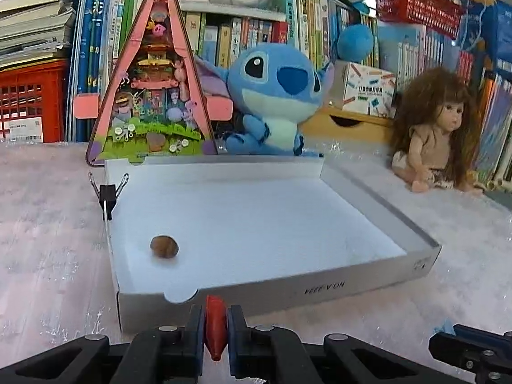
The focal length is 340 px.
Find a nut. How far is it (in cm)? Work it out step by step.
Pixel: (164, 247)
Edges: (150, 247), (178, 247)
Apparent span = 178 - 150 = 28 px
Real span: about 2.3 cm
Depth = focal length * real span / apparent span = 340 * 2.3 / 28 = 27.9 cm
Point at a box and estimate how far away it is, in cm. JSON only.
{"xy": [355, 284], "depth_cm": 25.2}
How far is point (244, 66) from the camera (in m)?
0.433
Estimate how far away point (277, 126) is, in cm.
46.6
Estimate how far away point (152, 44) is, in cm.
38.8
